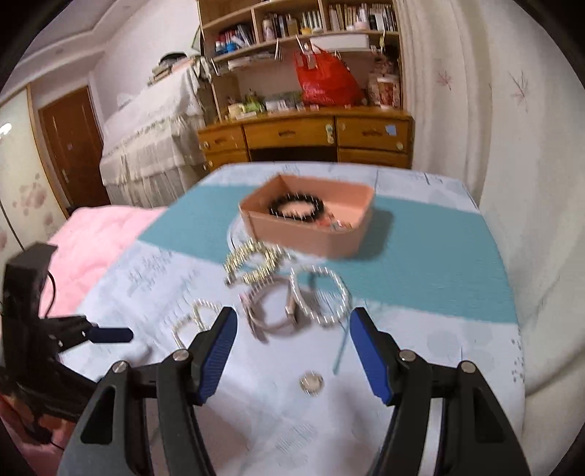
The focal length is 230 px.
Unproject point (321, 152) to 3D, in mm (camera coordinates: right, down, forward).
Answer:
(140, -493, 1022)

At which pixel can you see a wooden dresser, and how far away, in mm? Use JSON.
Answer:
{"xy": [307, 136], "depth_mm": 973}

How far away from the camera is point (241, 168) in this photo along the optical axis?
0.585m

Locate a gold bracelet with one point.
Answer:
(252, 264)

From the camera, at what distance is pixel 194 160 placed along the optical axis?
1284mm

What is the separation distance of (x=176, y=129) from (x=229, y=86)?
1.648 feet

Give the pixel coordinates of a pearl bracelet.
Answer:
(322, 297)

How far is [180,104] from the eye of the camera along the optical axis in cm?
108.7

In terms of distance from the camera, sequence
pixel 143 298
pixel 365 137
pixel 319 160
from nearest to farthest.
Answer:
pixel 143 298
pixel 365 137
pixel 319 160

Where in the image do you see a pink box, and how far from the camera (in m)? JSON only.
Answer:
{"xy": [311, 227], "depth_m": 0.254}

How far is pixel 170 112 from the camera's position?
1099 millimetres

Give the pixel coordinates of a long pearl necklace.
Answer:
[194,319]

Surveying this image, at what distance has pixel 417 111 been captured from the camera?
0.653 meters

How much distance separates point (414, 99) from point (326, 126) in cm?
43.4

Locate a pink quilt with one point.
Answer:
(95,242)

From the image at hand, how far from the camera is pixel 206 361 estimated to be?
0.072 metres

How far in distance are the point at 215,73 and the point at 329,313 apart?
5.094 feet

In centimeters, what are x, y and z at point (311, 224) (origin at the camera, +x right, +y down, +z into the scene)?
(2.6, -4.1, 33.0)

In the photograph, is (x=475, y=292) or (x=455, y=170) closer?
(x=475, y=292)

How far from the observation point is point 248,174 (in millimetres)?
534

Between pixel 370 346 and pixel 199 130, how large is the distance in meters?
1.428

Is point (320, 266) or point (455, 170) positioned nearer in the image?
point (320, 266)

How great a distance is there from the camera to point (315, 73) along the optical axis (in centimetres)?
84.3
